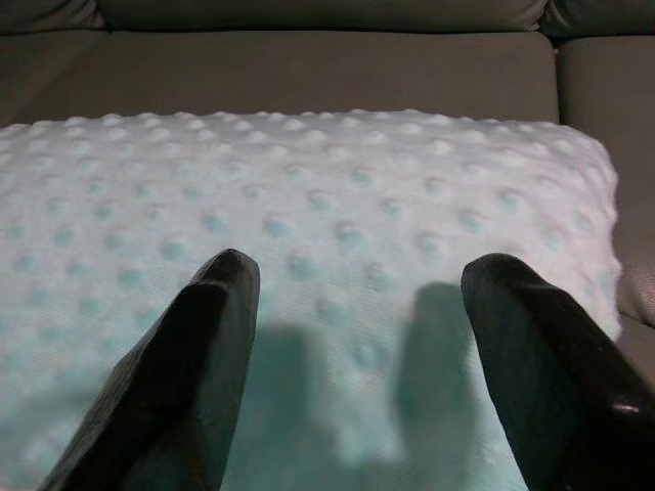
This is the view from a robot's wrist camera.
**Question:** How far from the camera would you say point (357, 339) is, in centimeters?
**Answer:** 12.0 cm

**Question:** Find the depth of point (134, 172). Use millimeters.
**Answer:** 170 mm

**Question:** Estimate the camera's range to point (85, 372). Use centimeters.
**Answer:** 12.3 cm

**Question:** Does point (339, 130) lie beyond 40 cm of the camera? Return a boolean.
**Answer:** false

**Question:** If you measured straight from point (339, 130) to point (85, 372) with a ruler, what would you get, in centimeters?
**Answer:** 12.8 cm

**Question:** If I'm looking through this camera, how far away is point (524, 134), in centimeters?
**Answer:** 19.0 cm

